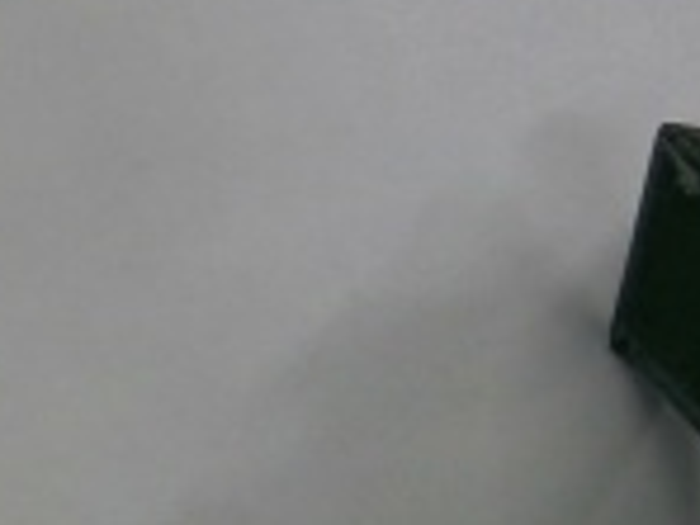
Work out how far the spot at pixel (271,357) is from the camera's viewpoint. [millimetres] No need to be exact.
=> Along the camera's viewing axis, the spot at pixel (271,357) is 98mm out.
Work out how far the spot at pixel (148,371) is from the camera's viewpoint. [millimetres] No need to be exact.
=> Along the camera's viewing axis, the spot at pixel (148,371) is 94mm out.
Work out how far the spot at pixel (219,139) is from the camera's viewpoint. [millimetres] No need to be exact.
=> Along the camera's viewing axis, the spot at pixel (219,139) is 105mm out.
